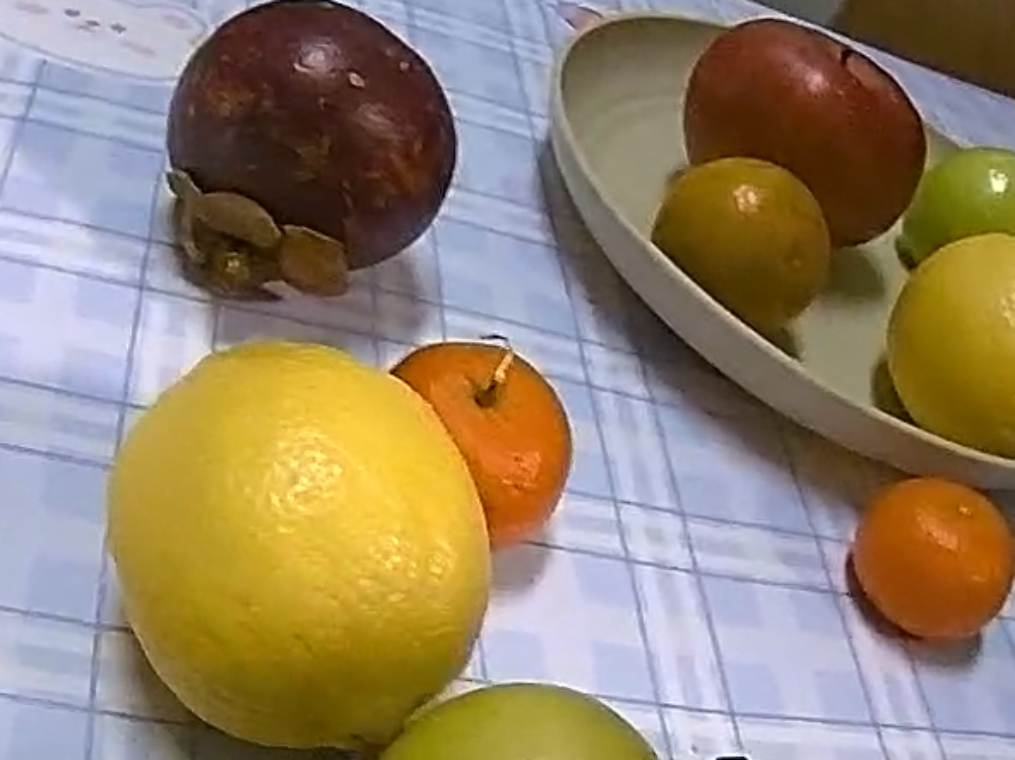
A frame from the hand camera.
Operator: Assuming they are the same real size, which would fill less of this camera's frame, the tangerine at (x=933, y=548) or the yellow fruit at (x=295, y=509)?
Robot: The tangerine
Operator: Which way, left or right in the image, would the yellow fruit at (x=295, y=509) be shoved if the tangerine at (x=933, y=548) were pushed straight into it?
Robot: Left
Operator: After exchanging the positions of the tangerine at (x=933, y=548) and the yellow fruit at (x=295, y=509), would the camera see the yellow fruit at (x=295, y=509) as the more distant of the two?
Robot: Yes
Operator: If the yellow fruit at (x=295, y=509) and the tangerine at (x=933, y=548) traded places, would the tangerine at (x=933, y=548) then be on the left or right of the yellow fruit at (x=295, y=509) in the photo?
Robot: Left
